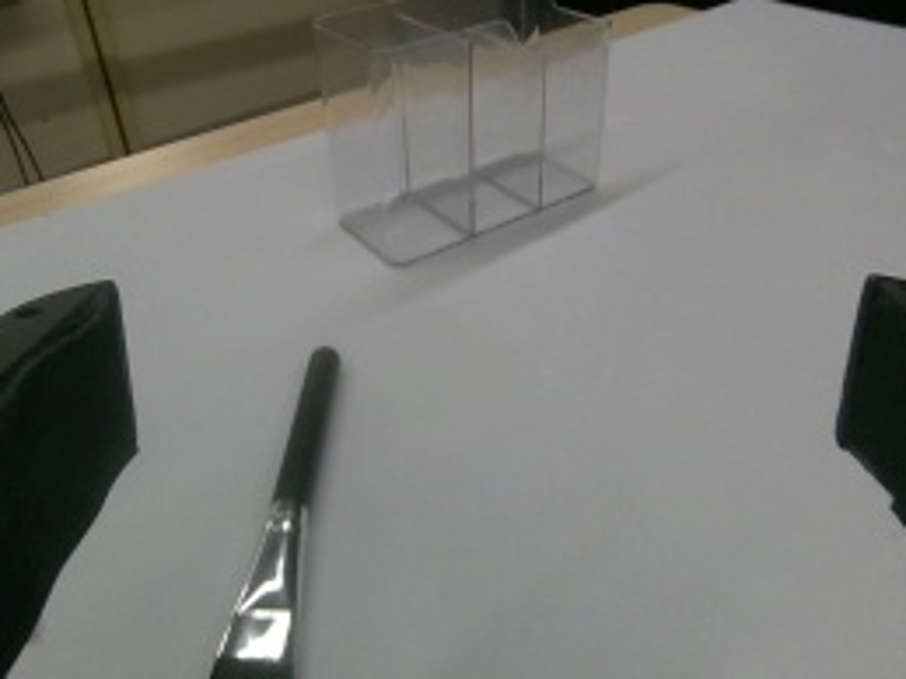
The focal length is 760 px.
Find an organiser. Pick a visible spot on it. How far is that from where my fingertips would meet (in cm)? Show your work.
Where the fingertips would meet: at (474, 310), depth ≈ 11.4 cm
Organiser: at (463, 68), depth ≈ 31.0 cm
Ahead = object depth − fingertip depth = 31.0 − 11.4 = 19.6 cm
Right of the fingertips ≈ 1.2 cm
Down from the fingertips ≈ -8.6 cm
Total distance = √(ahead² + right² + down²) = √(19.6² + 1.2² + (-8.6)²) = 21.4 cm
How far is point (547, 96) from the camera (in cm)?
34.3
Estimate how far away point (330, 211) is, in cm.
39.0
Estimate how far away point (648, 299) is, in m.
0.312
